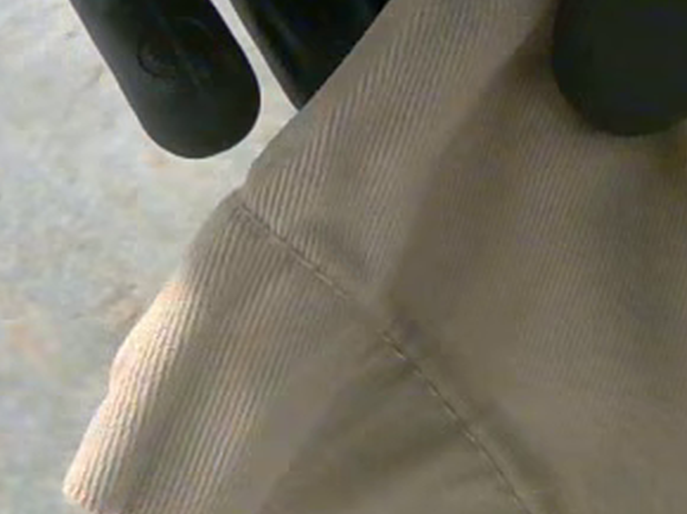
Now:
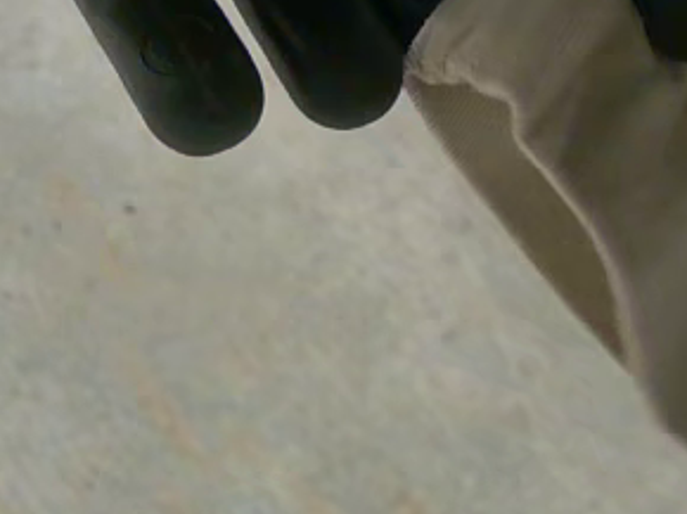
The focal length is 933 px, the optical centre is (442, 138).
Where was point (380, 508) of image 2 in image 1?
[92, 307]
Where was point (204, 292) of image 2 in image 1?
out of view
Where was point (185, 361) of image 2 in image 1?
out of view
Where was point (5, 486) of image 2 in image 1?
out of view
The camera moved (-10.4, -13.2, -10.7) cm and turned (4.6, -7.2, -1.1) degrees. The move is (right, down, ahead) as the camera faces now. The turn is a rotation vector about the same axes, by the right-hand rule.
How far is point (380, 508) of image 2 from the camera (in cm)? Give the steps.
Match in image 1: (92, 307)
Lens distortion: small
With the camera's turn undone = (92, 307) rotated by (-4.6, 7.2, 1.1) degrees = (212, 372)
Parallax in x = 212 − 380 = -168 px
Pixels from centre = 212 − 442 = -230 px
Depth = (focal length × move right − pixels from centre × move ahead) / parallax = (933 × (-10.4) − (-230) × (-10.7)) / (-168) = (-9703.2 − 2461) / (-168) = -12164.2 / (-168) = 72.4 cm
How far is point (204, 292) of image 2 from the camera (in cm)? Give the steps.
Match in image 1: out of view, so can't triangulate
Depth by eye ≈ 76.6 cm
